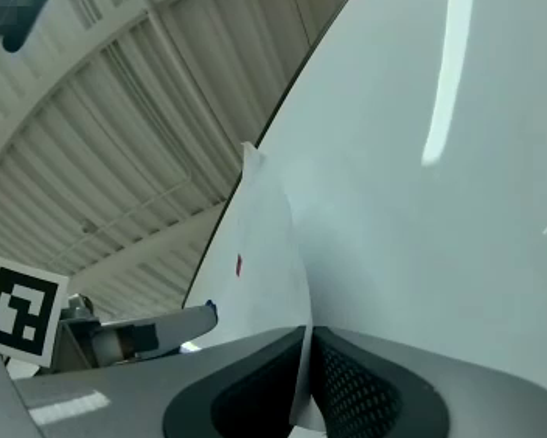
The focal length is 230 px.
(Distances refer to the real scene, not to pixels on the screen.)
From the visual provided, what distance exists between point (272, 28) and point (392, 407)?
1557 millimetres

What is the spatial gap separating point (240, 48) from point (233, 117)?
433mm

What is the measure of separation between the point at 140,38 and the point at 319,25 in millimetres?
1014

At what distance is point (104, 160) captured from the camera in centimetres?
150.4

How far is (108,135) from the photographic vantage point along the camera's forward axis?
139.3 centimetres

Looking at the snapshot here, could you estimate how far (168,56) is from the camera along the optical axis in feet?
3.756

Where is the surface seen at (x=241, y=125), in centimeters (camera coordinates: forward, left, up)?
(152.9, 22.5, 63.2)

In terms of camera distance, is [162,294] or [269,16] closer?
[269,16]

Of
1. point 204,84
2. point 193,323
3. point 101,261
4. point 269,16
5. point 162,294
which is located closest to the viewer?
point 193,323

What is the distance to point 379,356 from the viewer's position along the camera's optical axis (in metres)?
0.070

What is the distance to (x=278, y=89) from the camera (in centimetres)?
138.5

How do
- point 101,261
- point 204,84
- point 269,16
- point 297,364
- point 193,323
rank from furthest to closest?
point 101,261 → point 204,84 → point 269,16 → point 193,323 → point 297,364

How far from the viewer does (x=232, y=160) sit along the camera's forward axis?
1708 millimetres

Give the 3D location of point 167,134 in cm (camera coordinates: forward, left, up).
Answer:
(147.3, 71.7, 55.4)

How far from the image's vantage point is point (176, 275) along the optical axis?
2.527 metres

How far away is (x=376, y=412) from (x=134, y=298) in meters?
3.355

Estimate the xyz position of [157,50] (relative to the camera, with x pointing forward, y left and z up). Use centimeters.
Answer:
(110.9, 68.1, 93.4)

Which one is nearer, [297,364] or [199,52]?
[297,364]

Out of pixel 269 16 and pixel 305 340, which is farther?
pixel 269 16

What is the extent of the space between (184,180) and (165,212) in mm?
368

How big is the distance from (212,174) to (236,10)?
111.0 cm

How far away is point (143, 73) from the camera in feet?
3.881

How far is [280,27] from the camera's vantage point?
43.83 inches
